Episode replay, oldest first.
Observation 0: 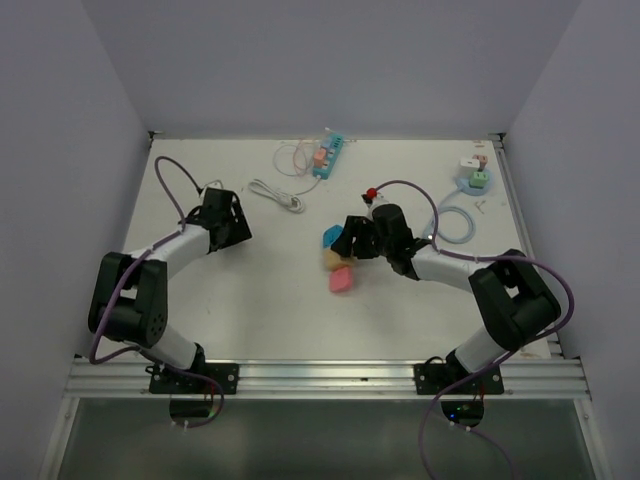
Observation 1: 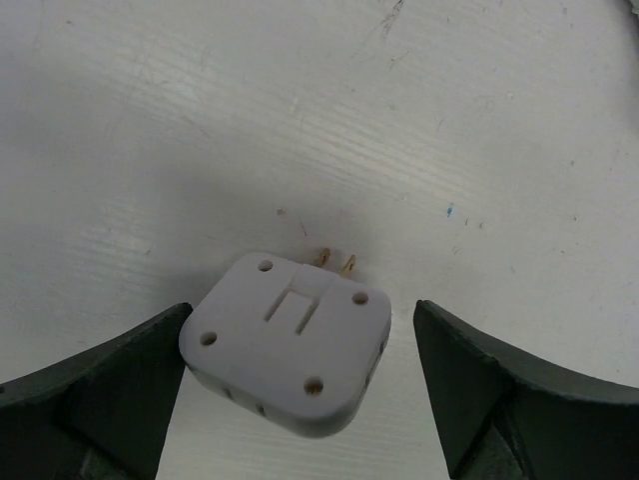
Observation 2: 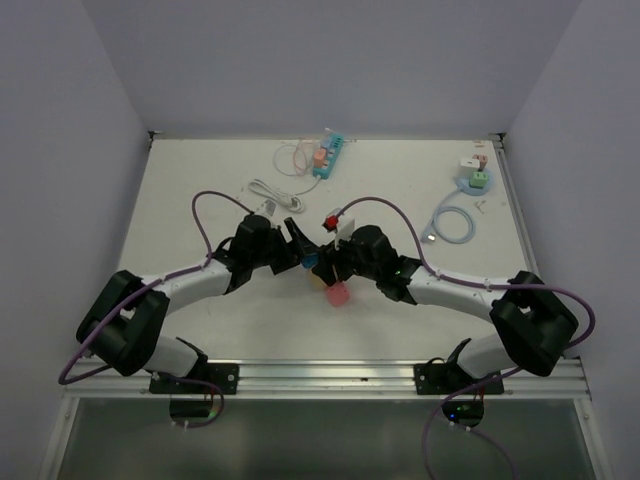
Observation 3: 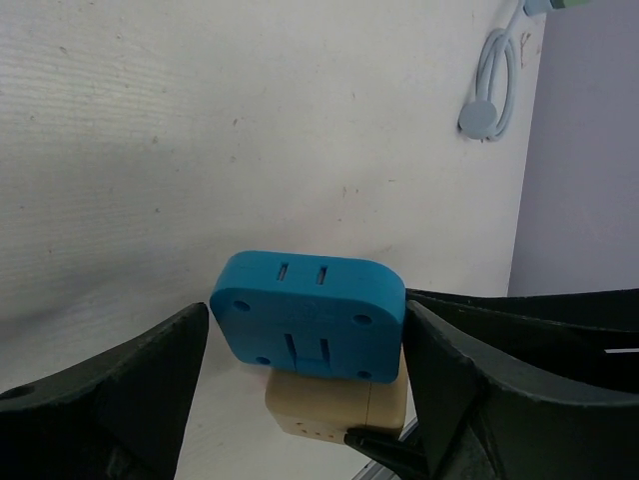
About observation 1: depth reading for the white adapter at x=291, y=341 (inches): 4.7
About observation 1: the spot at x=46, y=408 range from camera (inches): 2.7
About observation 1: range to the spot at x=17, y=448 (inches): 2.5
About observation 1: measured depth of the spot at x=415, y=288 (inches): 7.3
